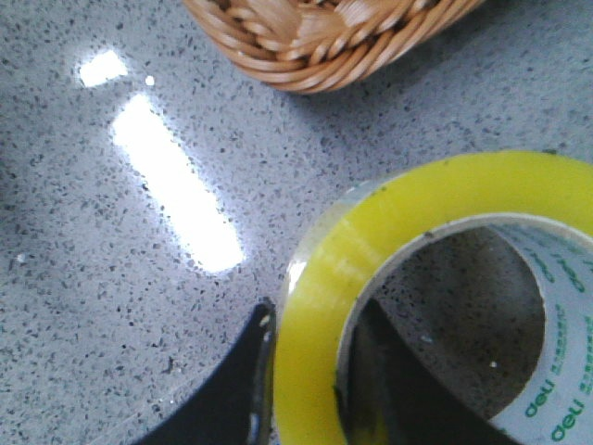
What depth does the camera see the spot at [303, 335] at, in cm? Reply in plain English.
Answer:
The spot at [303, 335] has a depth from the camera of 9.6 centimeters.
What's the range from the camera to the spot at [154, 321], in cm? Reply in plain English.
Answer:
The spot at [154, 321] appears at a camera distance of 20.0 centimeters.
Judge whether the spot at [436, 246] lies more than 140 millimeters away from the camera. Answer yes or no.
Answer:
Yes
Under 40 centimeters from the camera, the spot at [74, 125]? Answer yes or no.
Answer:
Yes
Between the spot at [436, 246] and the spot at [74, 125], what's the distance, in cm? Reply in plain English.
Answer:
The Euclidean distance from the spot at [436, 246] to the spot at [74, 125] measures 16.6 centimeters.
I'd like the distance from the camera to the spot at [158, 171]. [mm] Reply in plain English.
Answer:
The camera is separated from the spot at [158, 171] by 199 millimeters.
